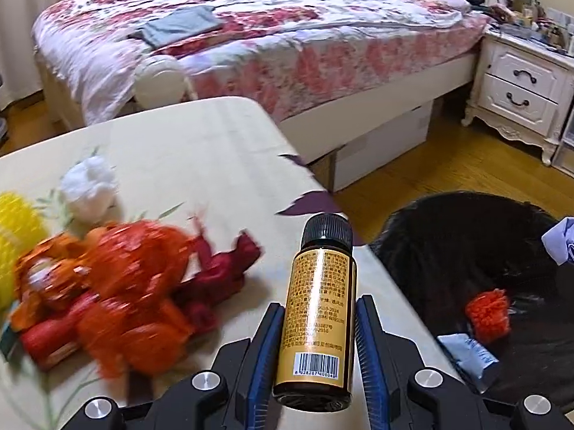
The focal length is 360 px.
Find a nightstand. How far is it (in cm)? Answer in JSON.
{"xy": [525, 86], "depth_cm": 146.4}
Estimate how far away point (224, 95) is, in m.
0.669
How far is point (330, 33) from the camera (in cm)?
82.4
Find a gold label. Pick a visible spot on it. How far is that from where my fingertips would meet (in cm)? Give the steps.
Where the fingertips would meet: at (316, 316), depth ~ 13.1 cm
Gold label: at (322, 288), depth ~ 11.3 cm
Ahead = object depth - fingertip depth = 11.3 - 13.1 = -1.8 cm
Right of the fingertips ~ 0.2 cm
Down from the fingertips ~ -1.4 cm
Straight-line distance = sqrt(ahead**2 + right**2 + down**2) = sqrt((-1.8)**2 + 0.2**2 + (-1.4)**2) = 2.3 cm
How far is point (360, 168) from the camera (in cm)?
133.3
